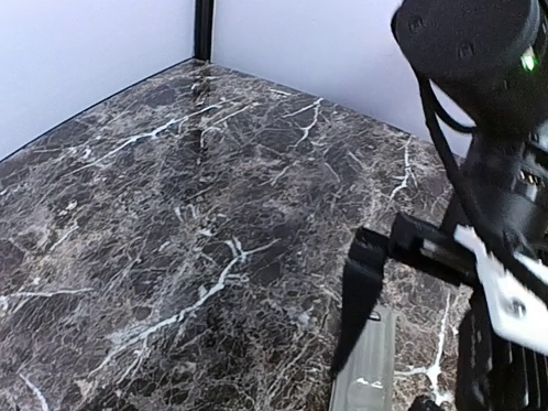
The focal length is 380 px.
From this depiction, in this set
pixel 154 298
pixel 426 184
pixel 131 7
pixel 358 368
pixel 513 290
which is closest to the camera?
pixel 513 290

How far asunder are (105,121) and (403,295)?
47.9cm

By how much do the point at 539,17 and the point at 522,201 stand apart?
0.281 ft

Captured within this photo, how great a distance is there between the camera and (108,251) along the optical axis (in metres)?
0.354

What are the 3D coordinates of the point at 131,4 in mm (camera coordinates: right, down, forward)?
(-247, -362, 577)

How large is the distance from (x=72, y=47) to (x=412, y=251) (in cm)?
58.2

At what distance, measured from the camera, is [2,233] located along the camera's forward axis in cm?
34.8

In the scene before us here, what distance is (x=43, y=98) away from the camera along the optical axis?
0.497 m

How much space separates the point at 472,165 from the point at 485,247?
59 mm

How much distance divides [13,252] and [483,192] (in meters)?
0.416

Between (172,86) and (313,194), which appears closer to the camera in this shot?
(313,194)

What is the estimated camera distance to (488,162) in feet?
0.535

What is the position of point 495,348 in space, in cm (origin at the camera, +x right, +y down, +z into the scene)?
(6.7, 4.1, 9.3)

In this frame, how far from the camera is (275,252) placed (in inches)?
15.15

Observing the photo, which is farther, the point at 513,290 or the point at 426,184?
the point at 426,184

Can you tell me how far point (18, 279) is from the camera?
310 mm

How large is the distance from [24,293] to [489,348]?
1.211 feet

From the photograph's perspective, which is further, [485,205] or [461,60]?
[485,205]

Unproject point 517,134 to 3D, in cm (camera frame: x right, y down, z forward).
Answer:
(10.9, -3.2, 14.3)

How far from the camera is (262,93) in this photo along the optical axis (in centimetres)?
65.3

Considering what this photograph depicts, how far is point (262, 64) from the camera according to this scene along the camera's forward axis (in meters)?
0.768

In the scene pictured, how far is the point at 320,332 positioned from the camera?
0.322 m

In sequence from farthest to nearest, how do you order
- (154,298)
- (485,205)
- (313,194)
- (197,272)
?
(313,194) > (197,272) > (154,298) > (485,205)
